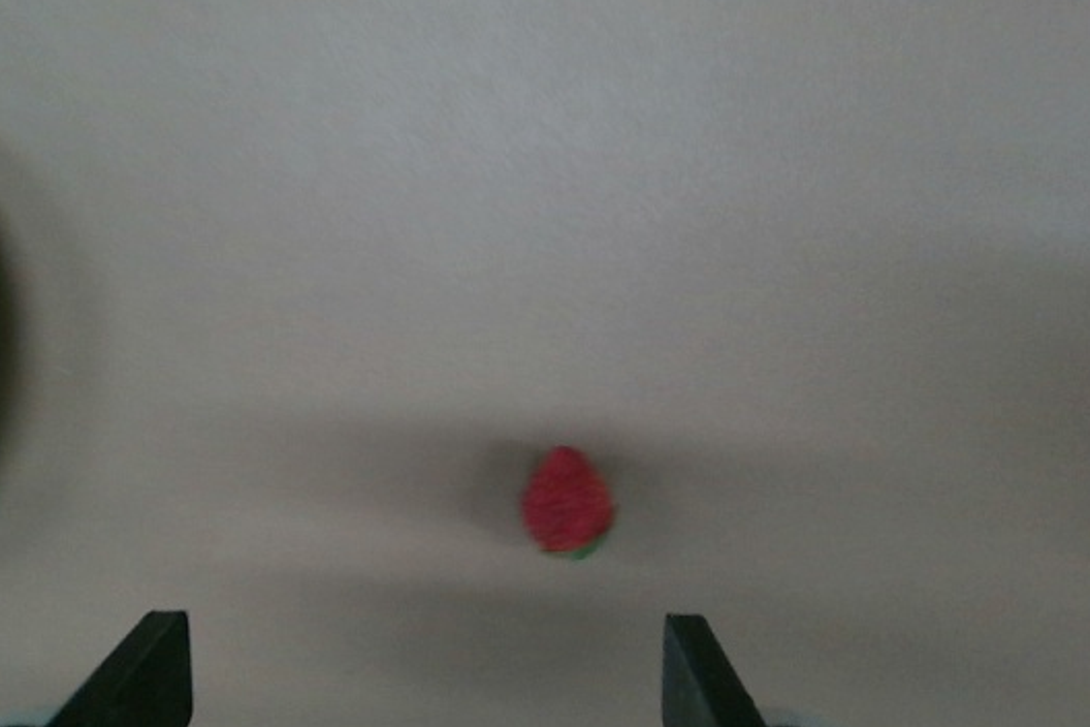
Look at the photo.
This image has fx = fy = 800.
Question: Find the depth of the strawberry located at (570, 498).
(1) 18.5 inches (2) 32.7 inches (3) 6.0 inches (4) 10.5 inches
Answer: (4) 10.5 inches

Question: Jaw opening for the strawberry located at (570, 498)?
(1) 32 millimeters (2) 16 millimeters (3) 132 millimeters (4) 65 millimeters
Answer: (1) 32 millimeters

